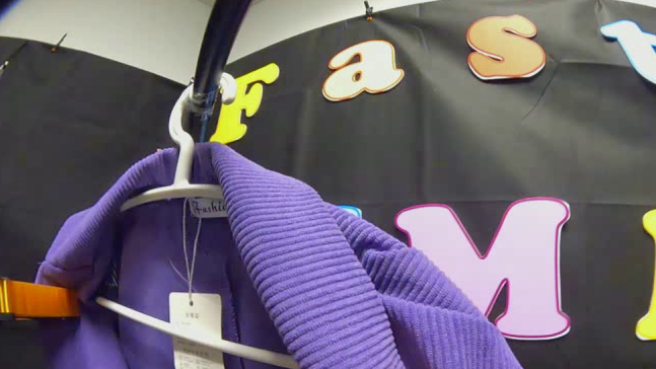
distance camera the paper tag @ (196, 352)
[A] 151 mm
[B] 34 mm
[C] 16 mm
[D] 72 mm
-> [A]
Which is at less depth: the purple garment @ (363, 311) or the spot at (631, 256)?
[A] the purple garment @ (363, 311)
[B] the spot at (631, 256)
-> [A]
Compute the depth of the spot at (385, 158) in camera coordinates.
[A] 676 mm
[B] 477 mm
[C] 958 mm
[D] 337 mm
-> [A]
is the spot at (298, 232) further away than 200 mm from cam
[A] No
[B] Yes
-> [A]
Ranking the spot at (364, 328) and the spot at (195, 327) by distance from the camera, which comes out farther?
[A] the spot at (195, 327)
[B] the spot at (364, 328)
-> [A]
I'd like the distance from the camera to the spot at (235, 58).
[A] 641 mm
[B] 1281 mm
[C] 2559 mm
[D] 5114 mm
-> [B]
Are the camera and the spot at (597, 324) separated by more than 200 mm?
[A] No
[B] Yes
-> [B]
